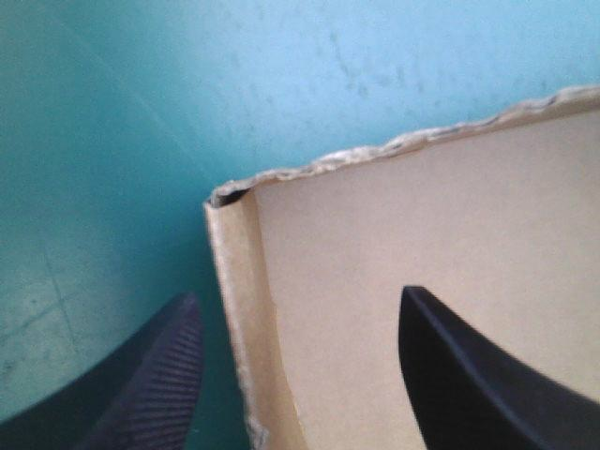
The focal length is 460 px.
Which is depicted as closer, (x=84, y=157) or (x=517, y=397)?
(x=517, y=397)

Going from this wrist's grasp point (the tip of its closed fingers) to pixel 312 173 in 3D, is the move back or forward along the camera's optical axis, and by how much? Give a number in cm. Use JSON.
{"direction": "forward", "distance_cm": 10.5}

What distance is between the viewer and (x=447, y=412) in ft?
0.29

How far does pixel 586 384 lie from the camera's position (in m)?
0.25

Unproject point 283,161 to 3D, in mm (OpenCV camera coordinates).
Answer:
(-6, -20, 225)

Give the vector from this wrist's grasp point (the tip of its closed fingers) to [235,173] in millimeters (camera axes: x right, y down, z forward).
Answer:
(-31, -45, 104)

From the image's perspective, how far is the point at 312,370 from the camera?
236 mm

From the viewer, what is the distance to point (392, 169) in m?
0.23

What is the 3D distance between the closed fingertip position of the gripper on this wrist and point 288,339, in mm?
120

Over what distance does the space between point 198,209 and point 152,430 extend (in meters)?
0.15

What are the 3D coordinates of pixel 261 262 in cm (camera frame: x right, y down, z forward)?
(-1.6, 2.8, 21.3)

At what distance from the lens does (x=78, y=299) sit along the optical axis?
22.3 cm

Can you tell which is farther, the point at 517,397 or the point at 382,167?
the point at 382,167

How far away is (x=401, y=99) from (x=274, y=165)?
0.07m

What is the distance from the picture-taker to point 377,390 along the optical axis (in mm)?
239

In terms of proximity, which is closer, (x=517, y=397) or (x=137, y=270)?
(x=517, y=397)

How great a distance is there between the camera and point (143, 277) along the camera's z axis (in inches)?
8.83

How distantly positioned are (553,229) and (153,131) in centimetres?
20.5

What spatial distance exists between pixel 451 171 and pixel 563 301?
92mm

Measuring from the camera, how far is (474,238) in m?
0.24

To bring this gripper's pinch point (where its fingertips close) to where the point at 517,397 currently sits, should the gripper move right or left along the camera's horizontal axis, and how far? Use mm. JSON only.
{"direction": "right", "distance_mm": 32}

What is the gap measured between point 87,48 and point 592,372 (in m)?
0.30

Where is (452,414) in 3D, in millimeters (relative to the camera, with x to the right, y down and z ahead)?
(29, 39, 86)

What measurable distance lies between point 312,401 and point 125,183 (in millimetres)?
143

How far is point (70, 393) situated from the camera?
0.242 feet
